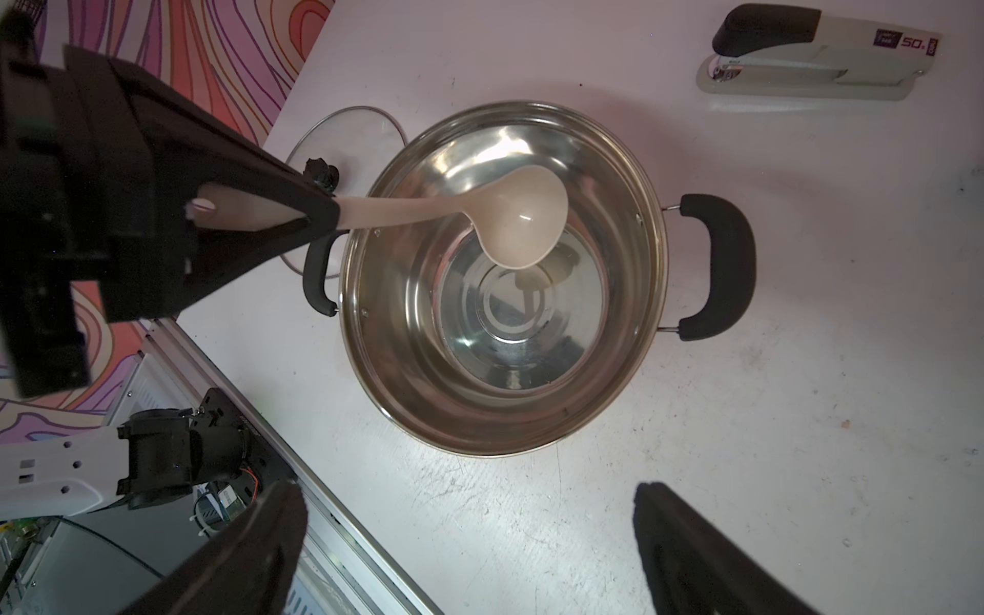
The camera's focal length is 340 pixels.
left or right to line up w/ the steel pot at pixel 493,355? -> right
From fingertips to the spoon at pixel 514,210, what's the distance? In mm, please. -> 256 millimeters
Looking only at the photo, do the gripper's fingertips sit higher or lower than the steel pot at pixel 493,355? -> lower
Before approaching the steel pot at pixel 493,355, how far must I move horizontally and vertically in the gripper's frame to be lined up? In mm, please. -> right: 17 millimeters and down: 120 millimeters
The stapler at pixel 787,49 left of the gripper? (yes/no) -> no
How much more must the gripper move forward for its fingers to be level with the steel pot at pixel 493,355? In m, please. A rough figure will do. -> 0.25 meters
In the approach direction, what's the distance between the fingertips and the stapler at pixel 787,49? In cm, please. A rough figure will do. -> 28 centimeters
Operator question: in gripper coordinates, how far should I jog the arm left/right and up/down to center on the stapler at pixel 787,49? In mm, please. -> right: 254 millimeters and up: 137 millimeters
